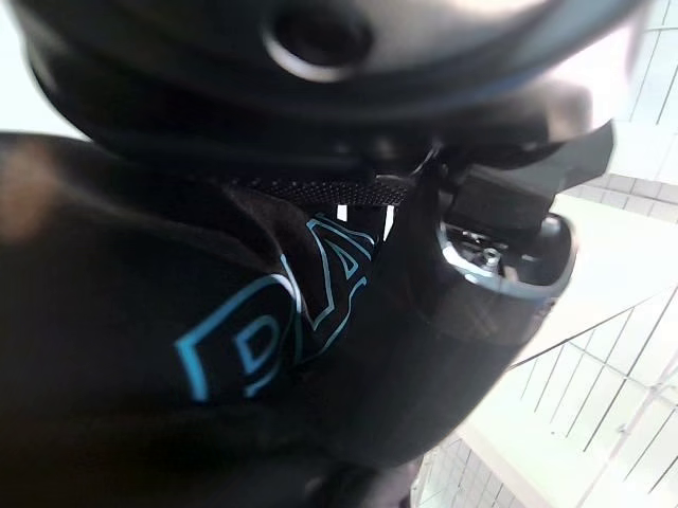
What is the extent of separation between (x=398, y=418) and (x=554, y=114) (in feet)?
0.226

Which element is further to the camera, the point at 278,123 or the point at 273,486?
the point at 273,486

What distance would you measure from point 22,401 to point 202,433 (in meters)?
0.031

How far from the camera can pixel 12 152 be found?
0.208ft

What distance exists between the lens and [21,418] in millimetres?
53

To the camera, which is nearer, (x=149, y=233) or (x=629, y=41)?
(x=629, y=41)

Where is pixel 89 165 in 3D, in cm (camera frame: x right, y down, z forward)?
(-5.5, -2.1, 6.7)

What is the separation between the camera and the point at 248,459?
75mm

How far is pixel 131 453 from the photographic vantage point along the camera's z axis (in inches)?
2.45

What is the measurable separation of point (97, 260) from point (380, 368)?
63 mm

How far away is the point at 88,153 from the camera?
68 millimetres

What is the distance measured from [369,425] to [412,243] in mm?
46

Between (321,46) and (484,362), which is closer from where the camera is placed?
(321,46)

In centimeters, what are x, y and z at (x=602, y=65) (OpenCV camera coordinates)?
(3.4, -2.8, 4.4)

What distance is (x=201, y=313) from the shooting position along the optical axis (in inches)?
2.67

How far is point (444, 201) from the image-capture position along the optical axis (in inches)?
2.58

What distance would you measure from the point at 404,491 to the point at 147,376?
75 millimetres

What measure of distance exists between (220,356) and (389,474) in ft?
0.185

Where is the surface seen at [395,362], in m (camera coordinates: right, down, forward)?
(0.009, 0.022, 0.073)

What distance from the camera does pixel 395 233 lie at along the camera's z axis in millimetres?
72

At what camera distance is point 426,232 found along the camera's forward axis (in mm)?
65
